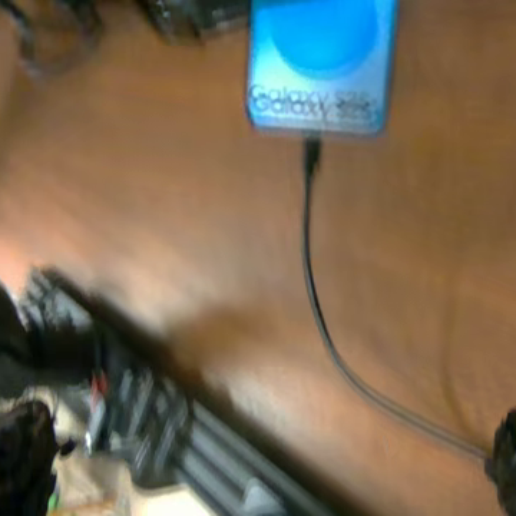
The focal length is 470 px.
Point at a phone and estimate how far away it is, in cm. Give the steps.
Pixel: (321, 40)
Endpoints: (250, 60), (390, 68)
Apparent span = √((390 − 250)² + (68 − 60)²) = 140 px
True span ≈ 7.3 cm
Depth = focal length × true span / apparent span = 470 × 7.3 / 140 = 24.5 cm
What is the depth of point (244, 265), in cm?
38.2
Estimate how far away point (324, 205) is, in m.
0.34
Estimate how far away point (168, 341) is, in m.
0.42
